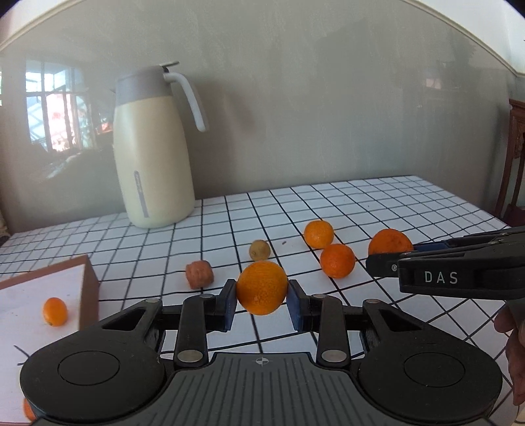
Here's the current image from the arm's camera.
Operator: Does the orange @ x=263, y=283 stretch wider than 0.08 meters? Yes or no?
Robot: No.
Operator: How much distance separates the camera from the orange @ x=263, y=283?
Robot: Roughly 13.6 centimeters.
